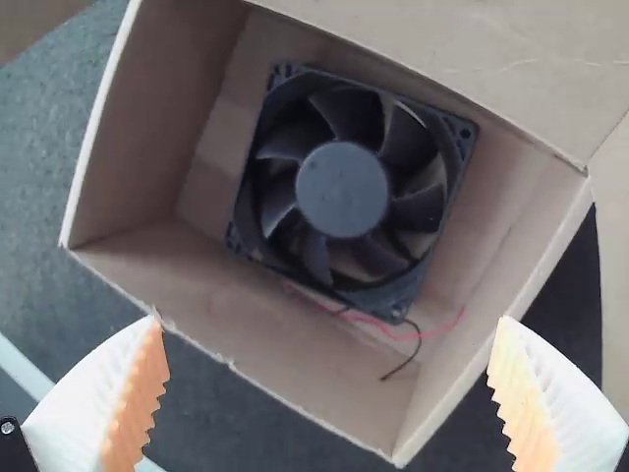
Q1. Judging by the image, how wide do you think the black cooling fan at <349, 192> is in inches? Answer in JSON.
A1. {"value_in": 3.5}

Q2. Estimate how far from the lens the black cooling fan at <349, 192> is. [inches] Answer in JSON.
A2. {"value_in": 8.9}

